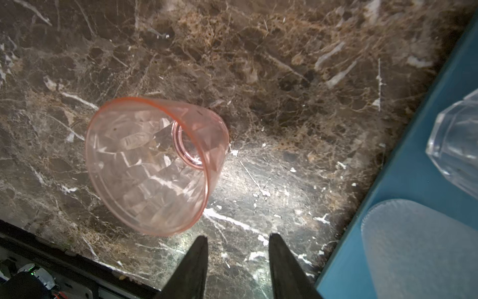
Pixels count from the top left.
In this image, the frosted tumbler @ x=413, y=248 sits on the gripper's right.
